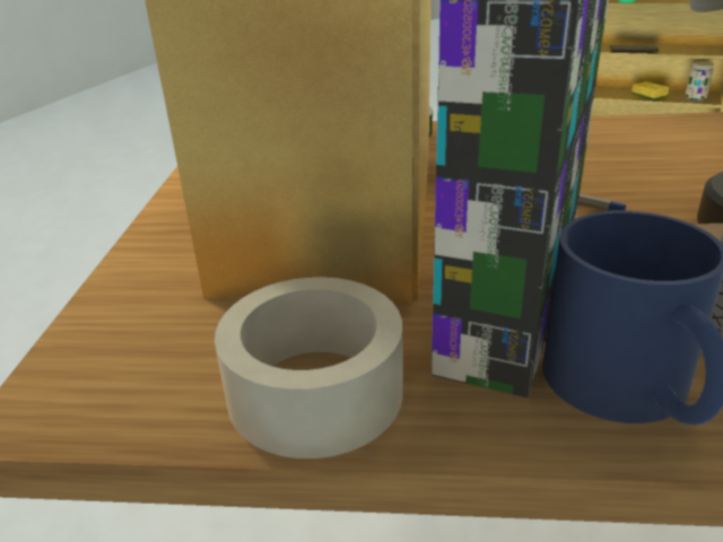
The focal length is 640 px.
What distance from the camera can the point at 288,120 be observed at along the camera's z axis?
15.47 inches

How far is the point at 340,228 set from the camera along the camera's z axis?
0.428m

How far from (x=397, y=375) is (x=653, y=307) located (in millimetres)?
131

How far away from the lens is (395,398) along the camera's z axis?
35.3cm

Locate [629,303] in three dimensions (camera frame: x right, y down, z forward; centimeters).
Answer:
(12.9, 1.6, 31.5)

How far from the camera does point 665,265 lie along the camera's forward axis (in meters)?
0.374

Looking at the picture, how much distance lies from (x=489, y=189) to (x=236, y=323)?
0.157 metres

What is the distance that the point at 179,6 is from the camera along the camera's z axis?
0.365 metres

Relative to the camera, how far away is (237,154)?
1.340 ft

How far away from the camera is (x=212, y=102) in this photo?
0.392 m

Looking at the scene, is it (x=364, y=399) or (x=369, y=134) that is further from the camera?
(x=369, y=134)

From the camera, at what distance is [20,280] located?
171.4 centimetres

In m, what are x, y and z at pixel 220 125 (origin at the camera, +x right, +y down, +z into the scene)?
(-0.089, -0.091, 0.400)

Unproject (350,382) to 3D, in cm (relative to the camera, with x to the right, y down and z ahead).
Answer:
(-0.5, 5.5, 31.6)

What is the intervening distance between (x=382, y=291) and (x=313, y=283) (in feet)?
0.238

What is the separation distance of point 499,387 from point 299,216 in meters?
0.168

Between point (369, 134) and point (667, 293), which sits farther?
point (369, 134)

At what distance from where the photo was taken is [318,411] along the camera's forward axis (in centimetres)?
31.9

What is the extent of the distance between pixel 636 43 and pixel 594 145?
190.5cm

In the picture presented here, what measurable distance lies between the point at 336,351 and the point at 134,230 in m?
0.265
